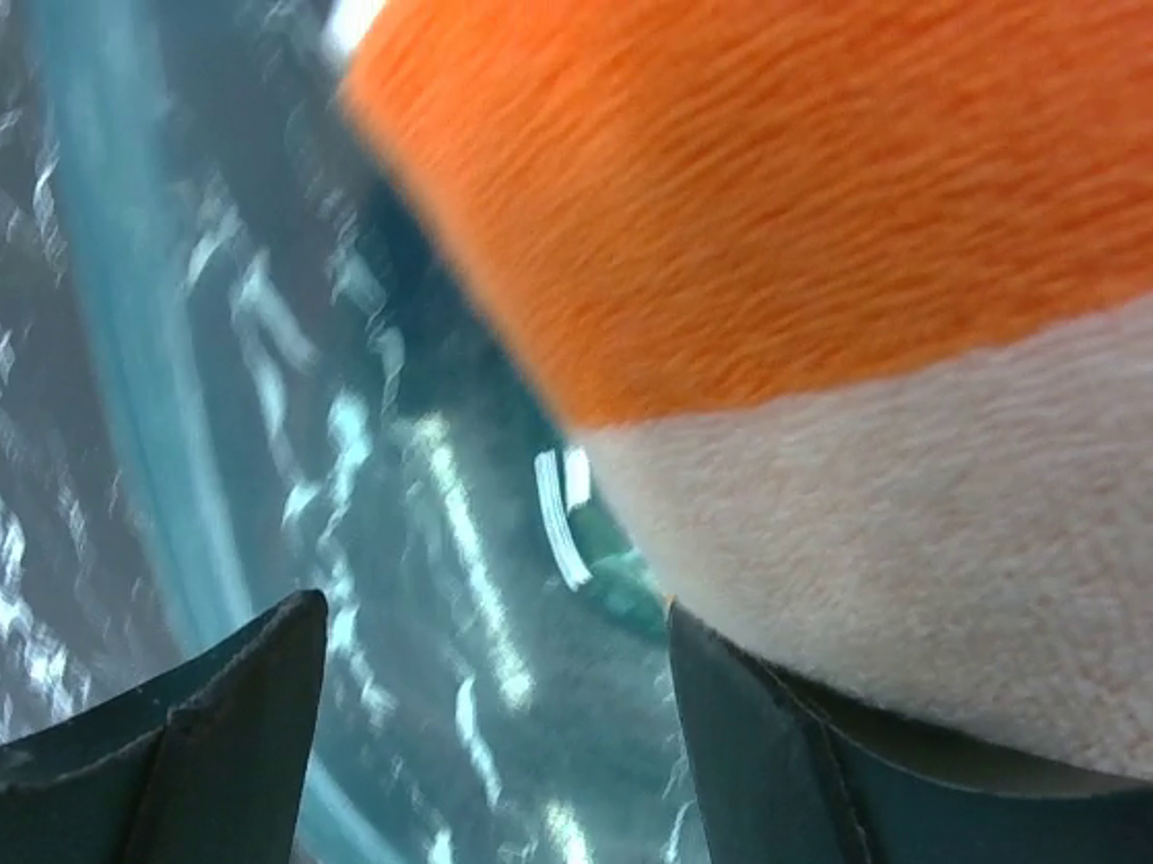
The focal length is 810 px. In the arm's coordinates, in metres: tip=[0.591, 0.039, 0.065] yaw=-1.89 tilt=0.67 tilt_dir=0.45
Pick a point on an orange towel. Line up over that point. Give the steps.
Orange towel: pixel (883, 225)
Where the gripper would land: (608, 503)
Gap right in the picture ≈ 0.058 m
Gap up in the picture ≈ 0.071 m
Picture right, in the arm's axes = (cos(yaw), sin(yaw)) = (cos(-1.89), sin(-1.89)) = (-0.314, -0.949)
Picture up, in the arm's axes = (-sin(yaw), cos(yaw)) = (0.949, -0.314)
Move = gap right × picture right + gap up × picture up = 0.058 × (-0.314, -0.949) + 0.071 × (0.949, -0.314) = (0.049, -0.077) m
Target = tip + move = (0.591, 0.039) + (0.049, -0.077) = (0.640, -0.038) m
Distance to move = √(0.049² + (-0.077)²) = 0.091 m
Already lined up (within 0.02 m)? 0.091 ≥ 0.02, so no
